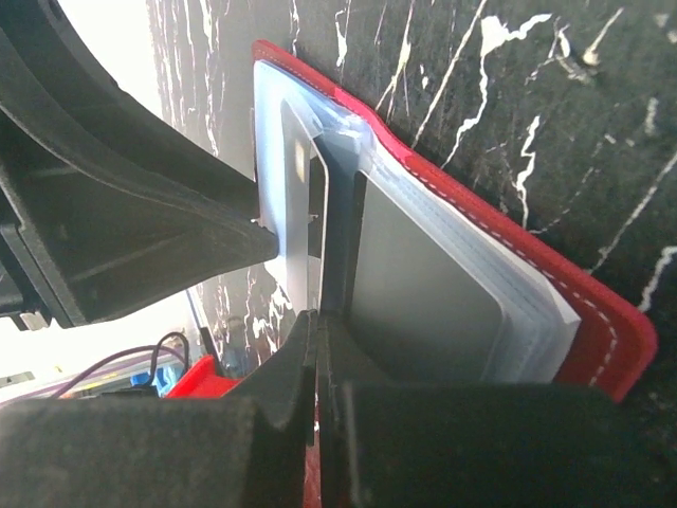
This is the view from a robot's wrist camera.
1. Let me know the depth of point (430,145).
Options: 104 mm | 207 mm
104 mm
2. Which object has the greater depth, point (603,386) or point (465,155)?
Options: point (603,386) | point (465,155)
point (465,155)
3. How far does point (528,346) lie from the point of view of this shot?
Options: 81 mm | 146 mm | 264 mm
81 mm
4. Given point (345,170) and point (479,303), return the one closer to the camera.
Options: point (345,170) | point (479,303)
point (479,303)
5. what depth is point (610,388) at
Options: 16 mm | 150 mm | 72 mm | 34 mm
72 mm
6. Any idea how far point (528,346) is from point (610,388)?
14 mm
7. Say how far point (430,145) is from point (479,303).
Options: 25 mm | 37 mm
37 mm
